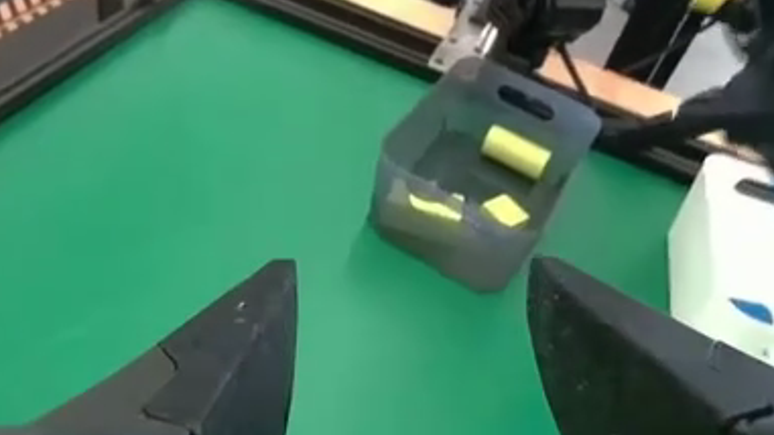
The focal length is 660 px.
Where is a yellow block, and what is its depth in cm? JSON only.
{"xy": [506, 147], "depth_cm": 61.1}
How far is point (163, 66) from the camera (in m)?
0.640
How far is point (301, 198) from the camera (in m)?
0.547
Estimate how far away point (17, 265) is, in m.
0.447
